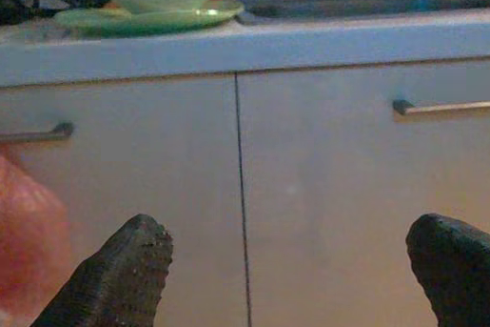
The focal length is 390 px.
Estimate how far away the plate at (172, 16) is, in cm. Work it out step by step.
Physical size ≈ 20.2 cm
Edges: (62, 26), (240, 11)
Apparent size = √((240 − 62)² + (26 − 11)²) = 179 px
Distance from the camera = focal length × physical size ÷ apparent size = 390 × 20.2 ÷ 179 = 44.0 cm
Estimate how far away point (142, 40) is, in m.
0.385
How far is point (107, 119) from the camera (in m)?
0.425
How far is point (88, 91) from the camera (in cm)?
40.6
